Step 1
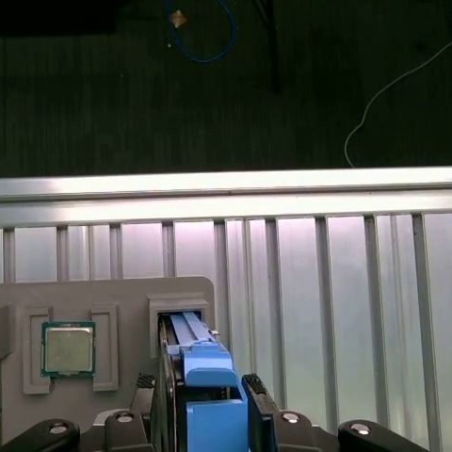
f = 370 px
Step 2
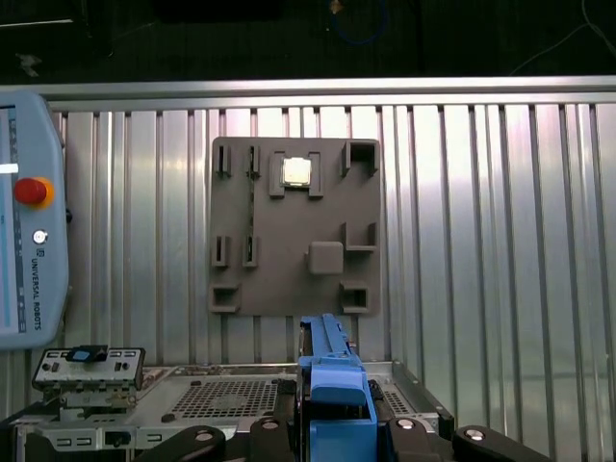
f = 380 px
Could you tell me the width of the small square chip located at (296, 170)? The span of the small square chip located at (296, 170) from edge to edge is 3.3 cm.
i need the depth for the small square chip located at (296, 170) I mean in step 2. The distance from the camera to the small square chip located at (296, 170) is 45.2 cm.
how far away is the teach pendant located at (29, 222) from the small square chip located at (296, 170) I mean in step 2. Between the small square chip located at (296, 170) and the teach pendant located at (29, 222), the distance is 30.6 cm.
